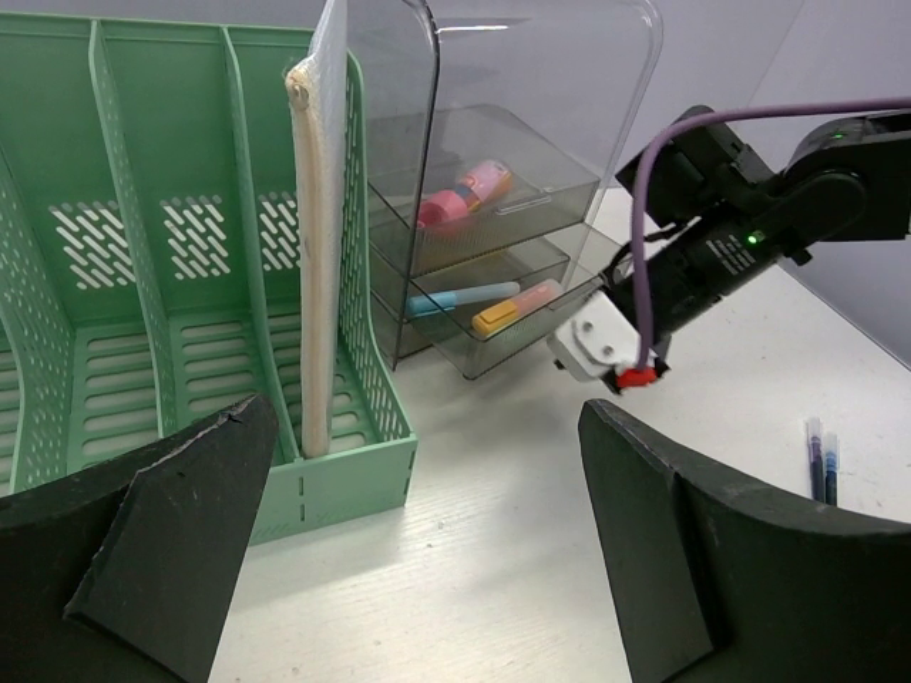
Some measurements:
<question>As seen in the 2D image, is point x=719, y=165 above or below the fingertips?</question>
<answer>Point x=719, y=165 appears above the fingertips in the 2D image.</answer>
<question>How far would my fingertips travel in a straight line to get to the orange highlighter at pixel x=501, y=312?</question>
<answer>Around 387 mm to the orange highlighter at pixel x=501, y=312.</answer>
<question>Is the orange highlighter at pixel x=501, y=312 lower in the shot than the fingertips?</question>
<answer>No.</answer>
